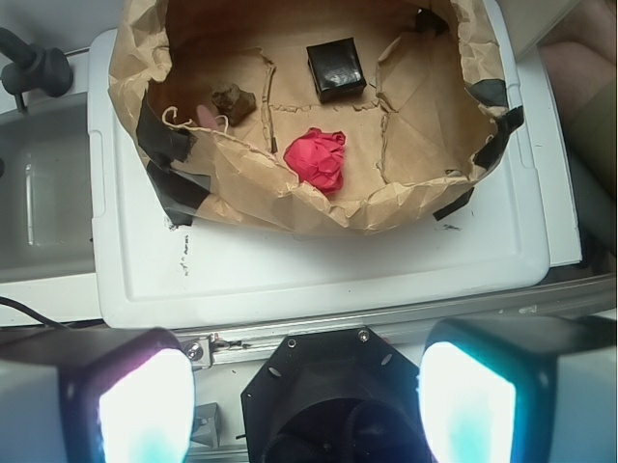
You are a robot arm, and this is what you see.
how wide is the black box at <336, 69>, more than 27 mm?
Yes.
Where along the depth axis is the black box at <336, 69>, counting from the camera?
0.269 m.
